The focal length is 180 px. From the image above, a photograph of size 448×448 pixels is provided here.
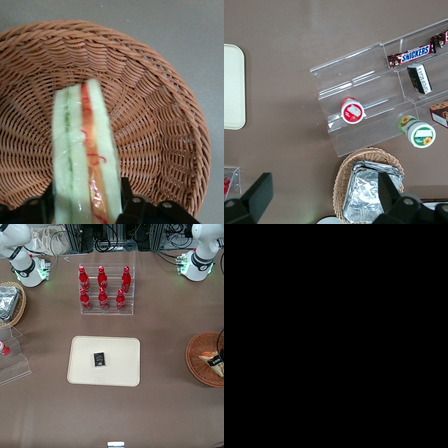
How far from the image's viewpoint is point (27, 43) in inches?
6.54

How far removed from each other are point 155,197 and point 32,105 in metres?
0.19

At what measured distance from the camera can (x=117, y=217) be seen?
89 mm

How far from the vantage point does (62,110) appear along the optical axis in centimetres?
16.6

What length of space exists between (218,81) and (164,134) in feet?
0.32

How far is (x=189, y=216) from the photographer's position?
0.10 m

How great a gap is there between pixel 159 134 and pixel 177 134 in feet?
0.09

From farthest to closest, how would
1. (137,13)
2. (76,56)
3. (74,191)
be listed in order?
(137,13)
(76,56)
(74,191)

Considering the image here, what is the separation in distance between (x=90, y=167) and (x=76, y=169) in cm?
1.1

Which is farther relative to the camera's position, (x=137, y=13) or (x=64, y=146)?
(x=137, y=13)

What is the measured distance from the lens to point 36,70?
201 mm

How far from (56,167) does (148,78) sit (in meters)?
0.12

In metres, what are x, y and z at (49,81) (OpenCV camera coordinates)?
(-0.071, -0.034, 0.208)

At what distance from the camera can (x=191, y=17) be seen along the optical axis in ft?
0.69

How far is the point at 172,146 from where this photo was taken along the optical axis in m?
0.21

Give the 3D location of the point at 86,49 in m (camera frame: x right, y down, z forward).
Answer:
(-0.025, -0.061, 0.177)

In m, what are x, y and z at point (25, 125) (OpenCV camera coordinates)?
(-0.101, 0.016, 0.213)

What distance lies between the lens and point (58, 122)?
0.526 ft

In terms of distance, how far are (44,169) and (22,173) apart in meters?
0.03

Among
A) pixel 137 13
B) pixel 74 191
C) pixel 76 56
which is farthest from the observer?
pixel 137 13

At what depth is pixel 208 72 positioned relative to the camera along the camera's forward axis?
8.83 inches

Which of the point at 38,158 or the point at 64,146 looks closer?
the point at 64,146
